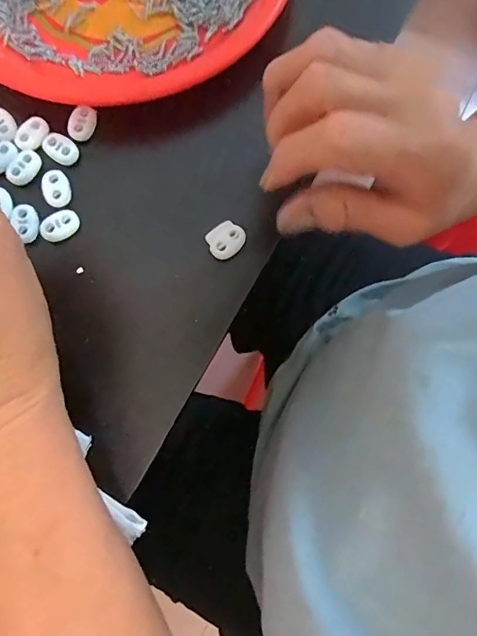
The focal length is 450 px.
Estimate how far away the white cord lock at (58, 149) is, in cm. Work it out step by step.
Endpoints: (44, 138), (77, 160)
Physical span ≈ 2.4 cm
Apparent span = √((77 − 44)² + (160 − 138)²) = 40 px
Depth = focal length × physical span ÷ apparent span = 450 × 2.4 ÷ 40 = 27.0 cm
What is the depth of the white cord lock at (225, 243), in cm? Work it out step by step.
Endpoints: (210, 252), (243, 228)
Physical span ≈ 2.4 cm
Apparent span = √((243 − 210)² + (252 − 228)²) = 41 px
Depth = focal length × physical span ÷ apparent span = 450 × 2.4 ÷ 41 = 26.3 cm
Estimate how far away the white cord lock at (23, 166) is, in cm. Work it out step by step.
Endpoints: (36, 153), (12, 184)
Physical span ≈ 2.3 cm
Apparent span = √((36 − 12)² + (184 − 153)²) = 39 px
Depth = focal length × physical span ÷ apparent span = 450 × 2.3 ÷ 39 = 26.5 cm
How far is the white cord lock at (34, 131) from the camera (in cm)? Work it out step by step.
Endpoints: (41, 118), (20, 149)
Physical span ≈ 2.3 cm
Apparent span = √((41 − 20)² + (149 − 118)²) = 37 px
Depth = focal length × physical span ÷ apparent span = 450 × 2.3 ÷ 37 = 28.0 cm
